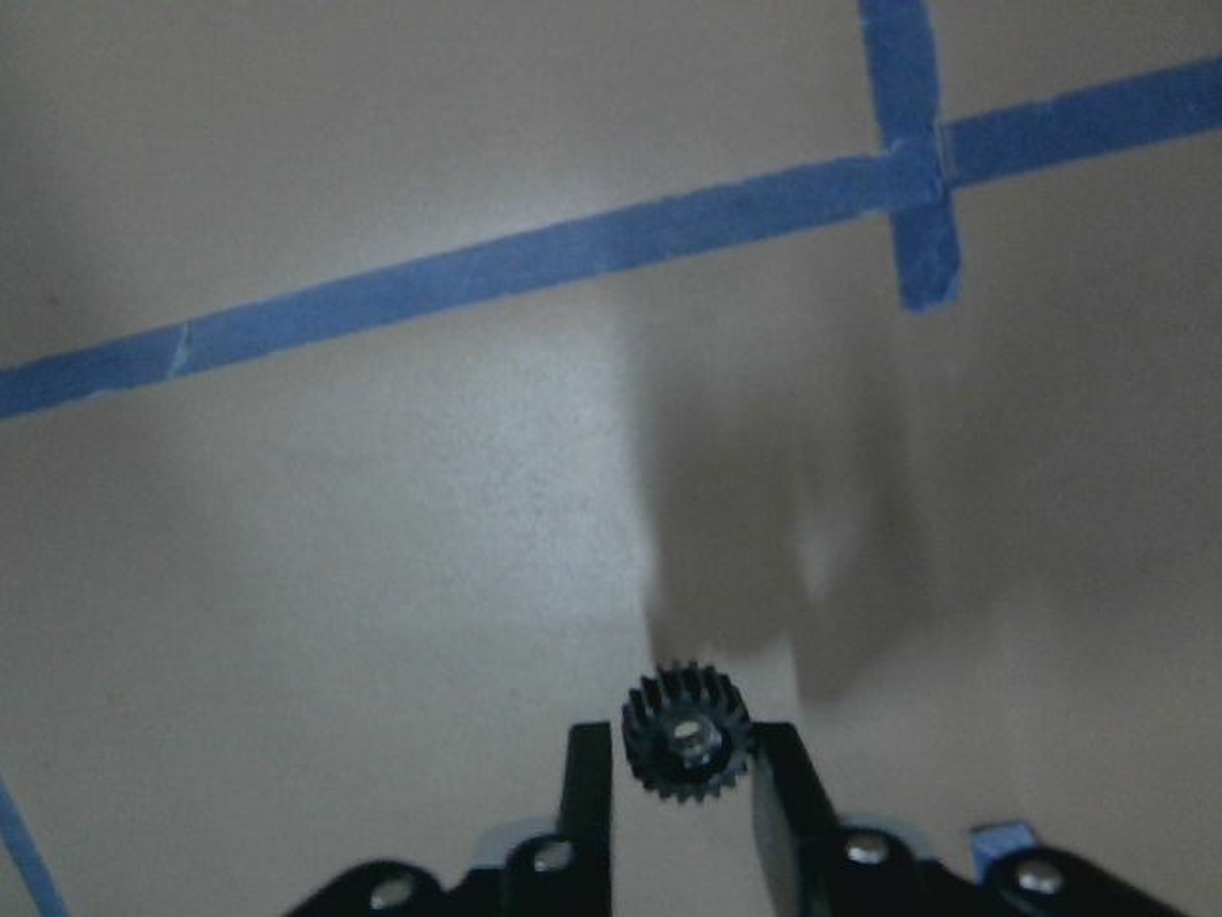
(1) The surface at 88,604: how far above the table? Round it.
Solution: It's 0 inches up.
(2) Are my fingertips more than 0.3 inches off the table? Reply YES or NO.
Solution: YES
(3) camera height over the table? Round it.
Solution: It's 6 inches up.
